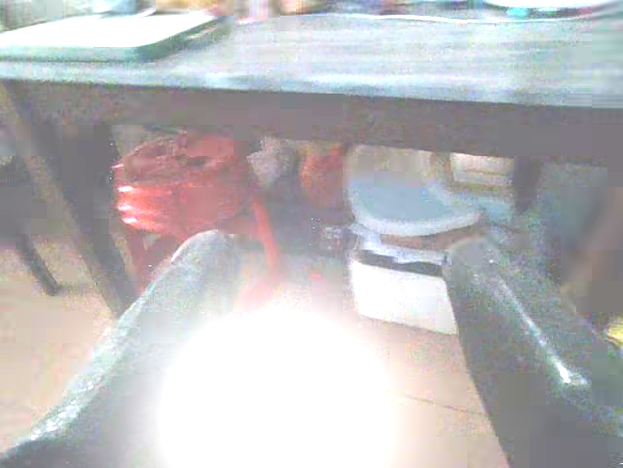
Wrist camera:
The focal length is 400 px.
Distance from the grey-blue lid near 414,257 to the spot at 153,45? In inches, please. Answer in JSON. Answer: {"estimate_in": 24.8}
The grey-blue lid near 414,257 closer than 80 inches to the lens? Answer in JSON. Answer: {"estimate": true}
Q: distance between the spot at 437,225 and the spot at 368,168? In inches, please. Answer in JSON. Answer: {"estimate_in": 10.2}
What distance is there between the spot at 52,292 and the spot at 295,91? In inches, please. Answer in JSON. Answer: {"estimate_in": 40.9}
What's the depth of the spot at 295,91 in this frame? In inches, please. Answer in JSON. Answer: {"estimate_in": 18.0}
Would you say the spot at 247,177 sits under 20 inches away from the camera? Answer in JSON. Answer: {"estimate": false}
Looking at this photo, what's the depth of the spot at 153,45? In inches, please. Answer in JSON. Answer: {"estimate_in": 22.3}
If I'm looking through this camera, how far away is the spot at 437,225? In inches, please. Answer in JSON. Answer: {"estimate_in": 34.1}
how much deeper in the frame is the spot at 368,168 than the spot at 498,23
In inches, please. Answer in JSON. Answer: {"estimate_in": 17.4}
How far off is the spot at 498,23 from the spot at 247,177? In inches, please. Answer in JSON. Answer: {"estimate_in": 21.9}
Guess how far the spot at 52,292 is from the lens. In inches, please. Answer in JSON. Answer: {"estimate_in": 44.0}
